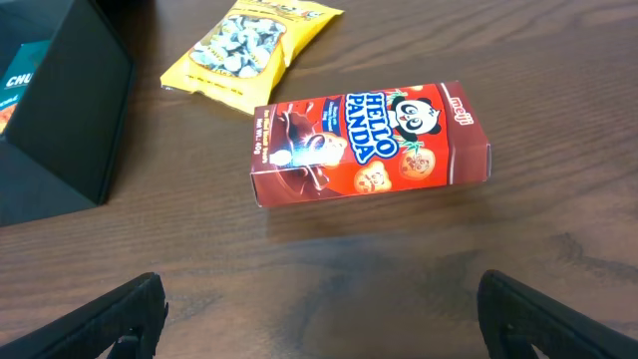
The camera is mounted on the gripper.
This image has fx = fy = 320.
Question: Need the closer of the yellow packet and the Hello Panda box to the camera.
Answer: Going with the Hello Panda box.

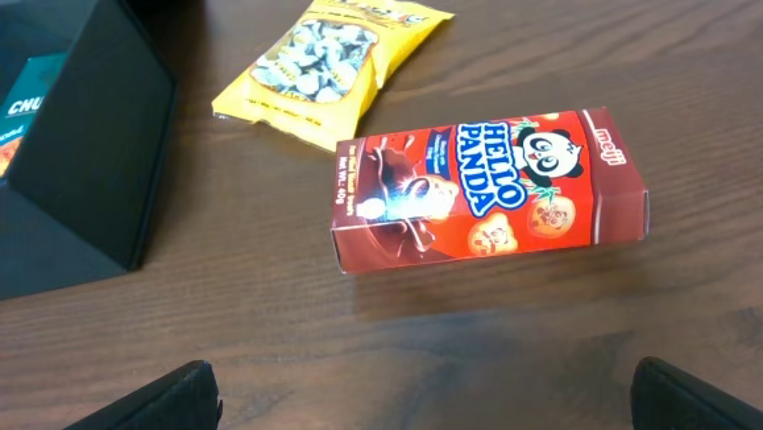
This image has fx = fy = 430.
Question: Need the closer of the Hello Panda box and the yellow packet to the camera.
Answer: Going with the Hello Panda box.

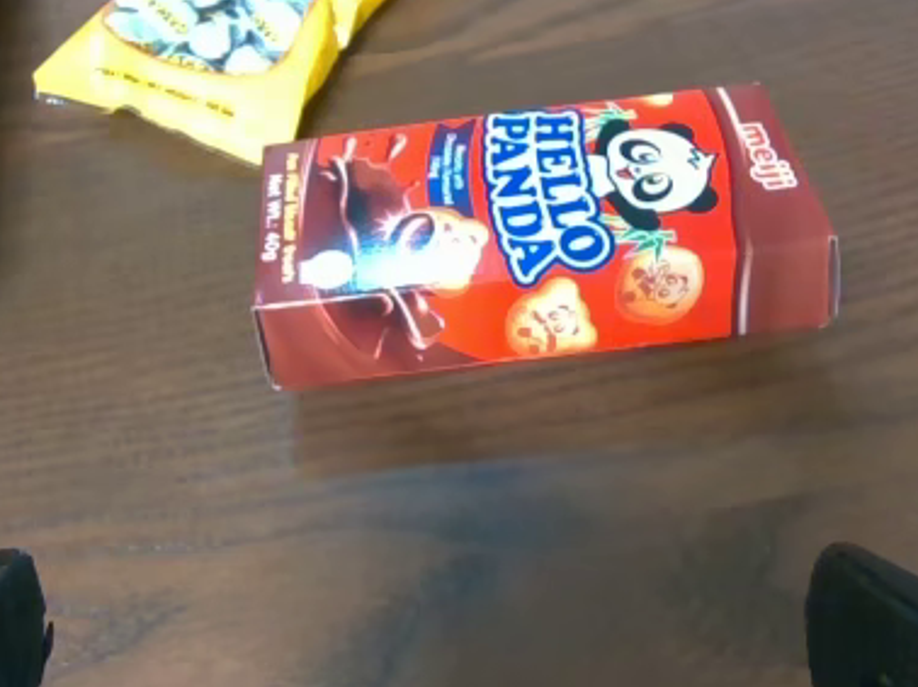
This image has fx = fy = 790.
Question: Need the closer of the Hello Panda box and the yellow packet located at (x=207, y=52) to the camera.
Answer: Going with the Hello Panda box.

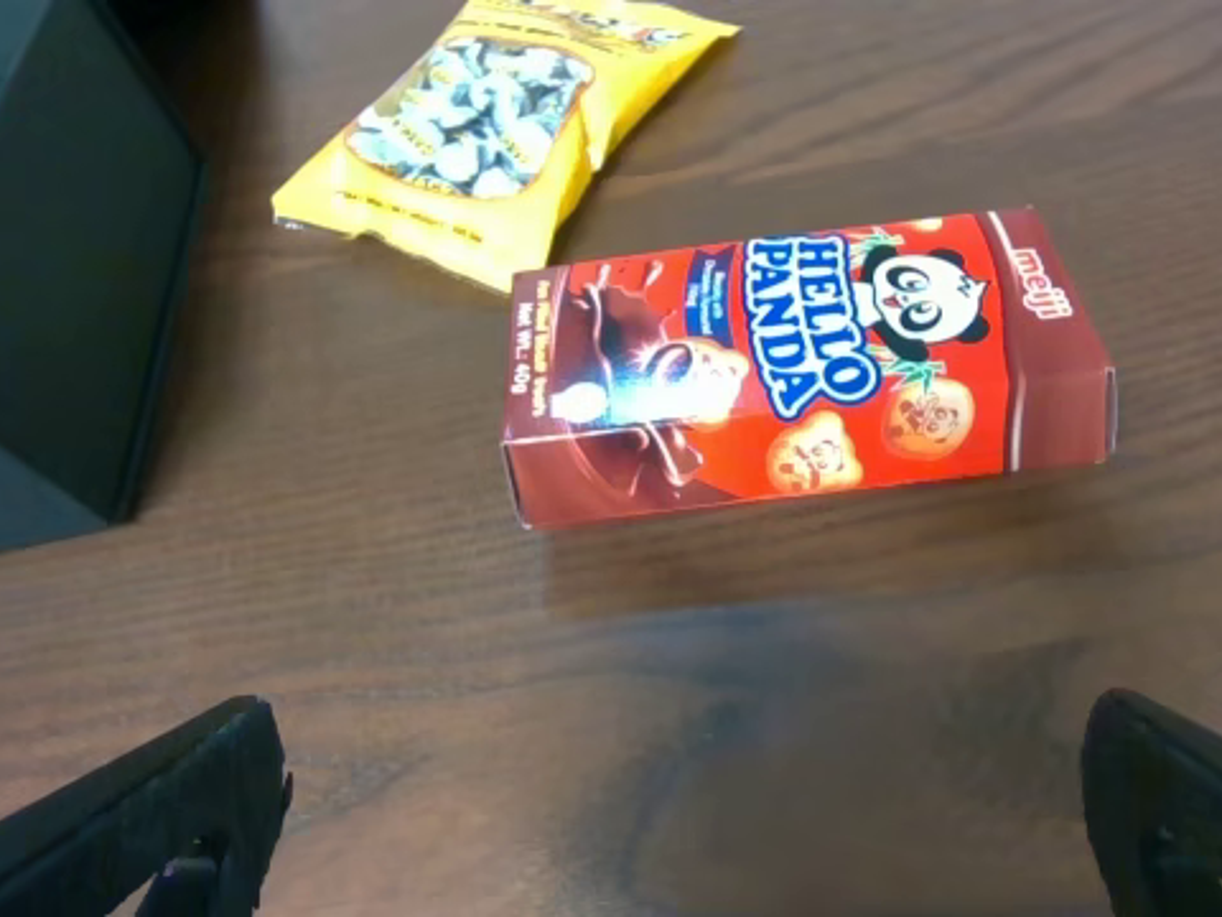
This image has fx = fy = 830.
Question: Need the closer of the Hello Panda box and the yellow packet to the camera.
Answer: Going with the Hello Panda box.

